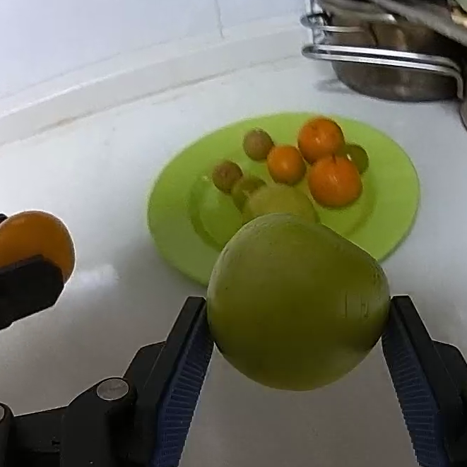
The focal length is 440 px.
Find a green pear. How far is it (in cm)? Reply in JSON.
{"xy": [297, 300], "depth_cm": 9.5}
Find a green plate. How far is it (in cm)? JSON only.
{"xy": [194, 220], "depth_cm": 34.0}
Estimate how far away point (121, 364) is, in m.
0.249
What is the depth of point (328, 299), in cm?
9.5
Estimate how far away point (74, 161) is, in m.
0.444
